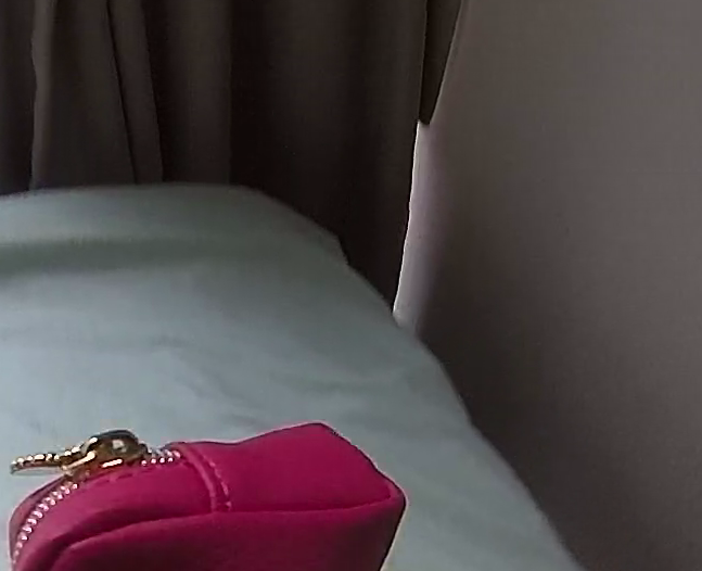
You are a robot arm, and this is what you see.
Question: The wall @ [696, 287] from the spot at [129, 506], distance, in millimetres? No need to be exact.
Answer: approximately 484 mm

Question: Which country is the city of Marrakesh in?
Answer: Morocco

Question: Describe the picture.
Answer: A bright pink zippered pouch sits on a pale blue-green covered surface that looks like a bed, with dark curtains behind it and a plain grey wall on the right.

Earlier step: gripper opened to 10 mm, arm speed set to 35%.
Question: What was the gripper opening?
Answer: 10 mm

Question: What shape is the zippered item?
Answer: Boxy with rounded edges

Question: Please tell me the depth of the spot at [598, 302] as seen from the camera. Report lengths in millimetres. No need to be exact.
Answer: approximately 557 mm

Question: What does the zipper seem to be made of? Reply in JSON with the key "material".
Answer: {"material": "metal"}

